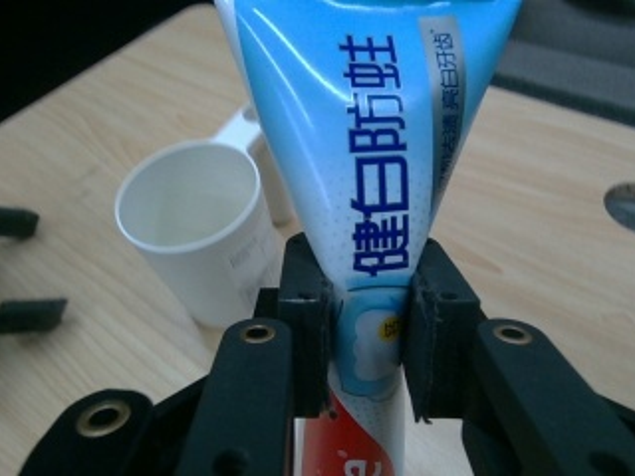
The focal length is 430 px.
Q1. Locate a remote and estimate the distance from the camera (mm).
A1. not found

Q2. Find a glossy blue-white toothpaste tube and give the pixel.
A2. <368, 149>

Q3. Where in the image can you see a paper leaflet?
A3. can't see any paper leaflet

